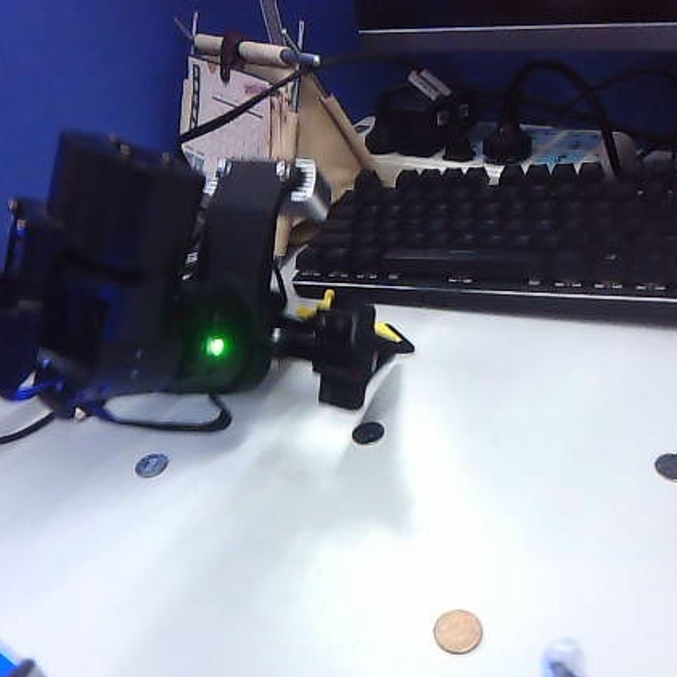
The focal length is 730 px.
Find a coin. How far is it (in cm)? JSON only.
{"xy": [457, 627], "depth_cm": 31.0}
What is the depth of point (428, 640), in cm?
30.9
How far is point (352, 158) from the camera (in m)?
0.597
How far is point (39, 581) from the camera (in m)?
0.380
